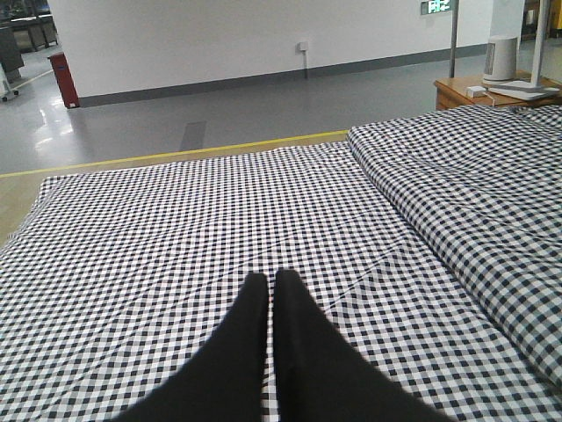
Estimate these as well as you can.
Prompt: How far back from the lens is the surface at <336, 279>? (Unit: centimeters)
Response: About 83.0 centimeters

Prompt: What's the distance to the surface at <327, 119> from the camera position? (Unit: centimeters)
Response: About 332.8 centimeters

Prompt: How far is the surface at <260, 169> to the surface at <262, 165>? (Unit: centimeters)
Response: About 3.2 centimeters

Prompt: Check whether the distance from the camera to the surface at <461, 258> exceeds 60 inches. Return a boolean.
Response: False

